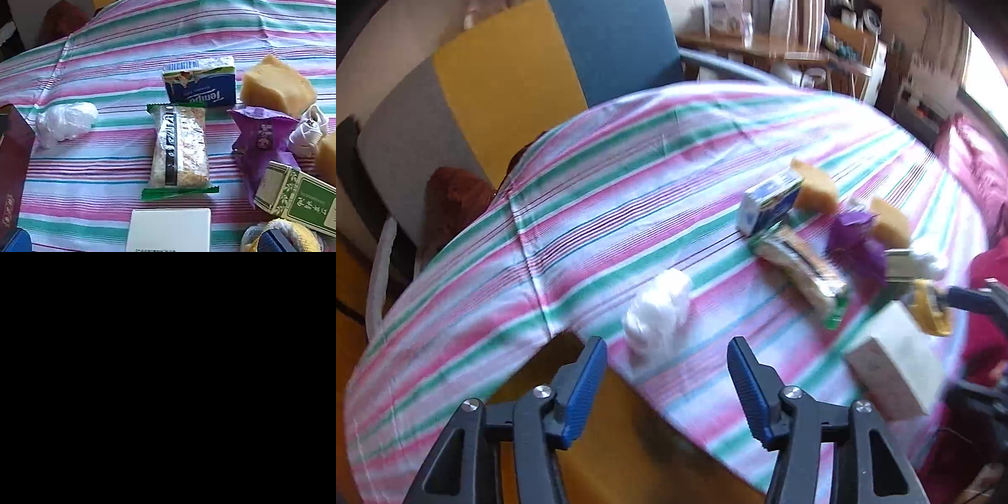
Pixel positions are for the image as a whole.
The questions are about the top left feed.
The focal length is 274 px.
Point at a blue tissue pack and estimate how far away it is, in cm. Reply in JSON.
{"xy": [200, 81], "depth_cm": 26.8}
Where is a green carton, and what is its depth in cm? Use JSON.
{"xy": [308, 199], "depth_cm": 14.6}
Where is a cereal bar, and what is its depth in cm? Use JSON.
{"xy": [179, 150], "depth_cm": 23.4}
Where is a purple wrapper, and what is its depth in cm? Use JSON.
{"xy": [261, 141], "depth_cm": 20.3}
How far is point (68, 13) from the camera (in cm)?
86.2
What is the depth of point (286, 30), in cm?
34.8
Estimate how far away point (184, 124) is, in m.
0.255
